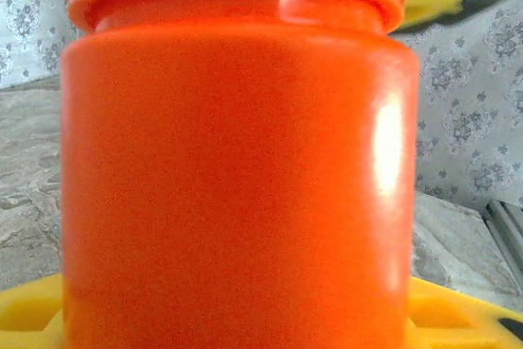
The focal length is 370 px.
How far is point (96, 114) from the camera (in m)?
0.046
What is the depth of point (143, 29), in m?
0.044
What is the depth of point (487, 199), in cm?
57.8
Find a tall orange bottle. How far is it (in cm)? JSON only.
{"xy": [241, 91], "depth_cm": 4.2}
